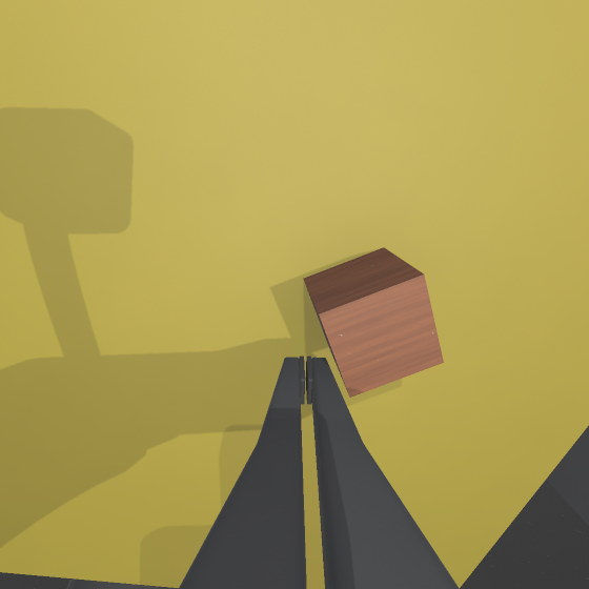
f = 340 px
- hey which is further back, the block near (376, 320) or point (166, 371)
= point (166, 371)
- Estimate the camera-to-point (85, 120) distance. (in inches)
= 5.0
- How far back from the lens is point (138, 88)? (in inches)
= 5.0
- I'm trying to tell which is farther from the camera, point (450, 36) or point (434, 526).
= point (434, 526)
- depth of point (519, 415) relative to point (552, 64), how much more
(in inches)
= 2.8
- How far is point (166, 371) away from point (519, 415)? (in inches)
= 8.2
